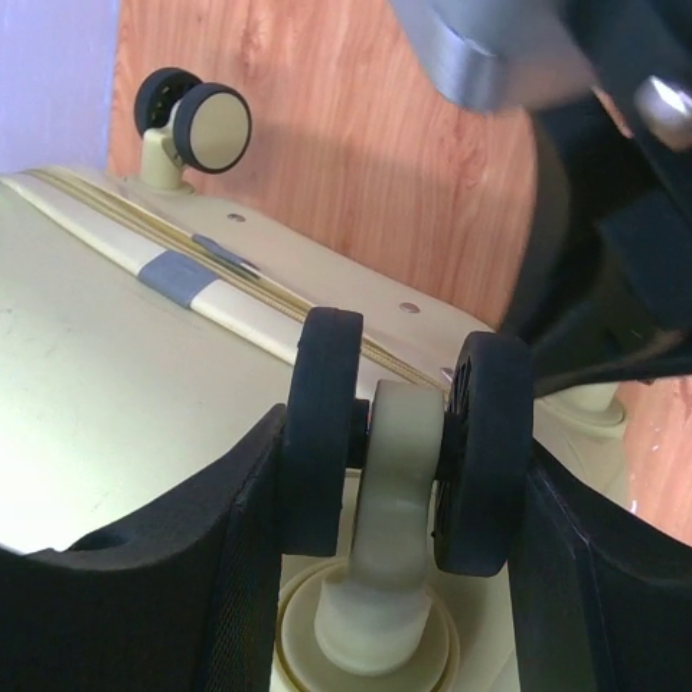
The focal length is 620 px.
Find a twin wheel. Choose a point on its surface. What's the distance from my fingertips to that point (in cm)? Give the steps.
Where the fingertips would meet: pixel (414, 430), depth ≈ 14.9 cm
Twin wheel: pixel (323, 433), depth ≈ 11.5 cm
Ahead = object depth - fingertip depth = 11.5 - 14.9 = -3.4 cm
Right of the fingertips ≈ -1.7 cm
Down from the fingertips ≈ -0.4 cm
Total distance = √(ahead² + right² + down²) = √((-3.4)² + (-1.7)² + (-0.4)²) = 3.8 cm
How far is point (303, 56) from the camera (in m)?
0.429
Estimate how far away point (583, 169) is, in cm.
12.0
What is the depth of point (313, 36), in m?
0.422
